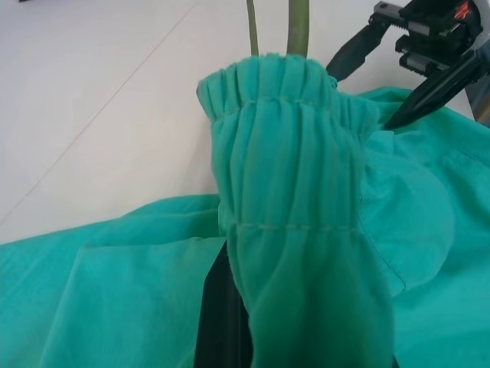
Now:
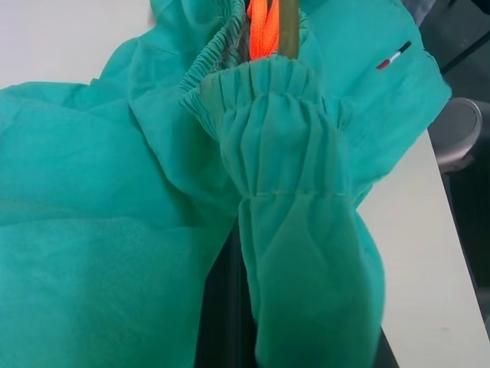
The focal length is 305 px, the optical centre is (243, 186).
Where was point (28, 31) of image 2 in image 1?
[184, 118]
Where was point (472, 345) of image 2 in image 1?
out of view
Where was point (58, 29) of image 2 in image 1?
[204, 120]
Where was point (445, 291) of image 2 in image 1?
out of view
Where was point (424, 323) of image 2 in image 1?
out of view
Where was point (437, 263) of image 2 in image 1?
out of view
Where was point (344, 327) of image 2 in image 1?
on the gripper
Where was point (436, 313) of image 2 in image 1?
out of view
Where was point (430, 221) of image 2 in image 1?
out of view
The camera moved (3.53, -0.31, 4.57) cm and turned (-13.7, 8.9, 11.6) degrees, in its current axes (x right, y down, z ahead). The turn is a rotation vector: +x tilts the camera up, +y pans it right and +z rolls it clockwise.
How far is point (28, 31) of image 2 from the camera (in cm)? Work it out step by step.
Same point in image 1: (184, 118)
Lens distortion: small
Corrected for the turn = (184, 118) rotated by (13.7, -8.9, -11.6) degrees = (103, 51)
Disparity in x = 103 - 28 = 75 px
Pixels from centre = 103 - 243 = -140 px
Depth = (focal length × move right - pixels from centre × move ahead) / disparity = (305 × 3.53 - (-140) × 4.57) / 75 = (1076.65 - (-639.8)) / 75 = 1716.45 / 75 = 22.9 cm
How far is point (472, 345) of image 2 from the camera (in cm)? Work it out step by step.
Same point in image 1: out of view, so can't triangulate
Depth ≈ 15.1 cm
